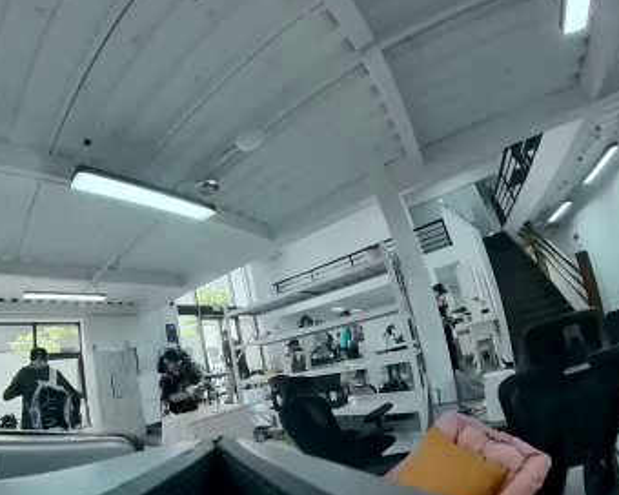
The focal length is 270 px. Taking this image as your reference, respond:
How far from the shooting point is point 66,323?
3729 millimetres

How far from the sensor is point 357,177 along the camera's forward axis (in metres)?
3.137

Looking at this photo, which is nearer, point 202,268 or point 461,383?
point 461,383

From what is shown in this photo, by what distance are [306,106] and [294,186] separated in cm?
102.6

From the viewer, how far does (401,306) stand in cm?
228.2

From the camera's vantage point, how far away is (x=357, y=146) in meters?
2.637

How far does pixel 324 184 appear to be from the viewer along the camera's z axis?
3.090 metres

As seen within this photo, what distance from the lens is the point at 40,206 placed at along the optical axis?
1695 millimetres

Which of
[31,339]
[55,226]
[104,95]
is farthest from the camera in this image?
[31,339]

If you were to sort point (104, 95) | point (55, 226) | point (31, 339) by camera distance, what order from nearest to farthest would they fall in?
point (104, 95), point (55, 226), point (31, 339)

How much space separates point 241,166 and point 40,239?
2268 millimetres

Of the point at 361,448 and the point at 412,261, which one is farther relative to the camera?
the point at 412,261

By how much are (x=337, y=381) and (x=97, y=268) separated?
351.2 centimetres

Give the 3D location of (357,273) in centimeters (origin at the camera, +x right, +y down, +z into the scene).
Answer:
(47.0, 24.7, 273.9)

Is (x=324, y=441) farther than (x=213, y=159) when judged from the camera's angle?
No

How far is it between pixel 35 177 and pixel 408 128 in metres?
2.772

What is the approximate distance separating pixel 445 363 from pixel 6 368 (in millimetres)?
6354

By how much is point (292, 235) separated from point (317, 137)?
143.0 cm

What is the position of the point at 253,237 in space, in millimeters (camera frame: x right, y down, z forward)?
(-717, -144, 3608)

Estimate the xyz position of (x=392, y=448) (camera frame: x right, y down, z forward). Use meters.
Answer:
(0.839, 1.690, 2.072)

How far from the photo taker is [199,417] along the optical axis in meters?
2.090

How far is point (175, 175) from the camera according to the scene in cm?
217.5

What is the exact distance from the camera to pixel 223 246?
12.196 ft
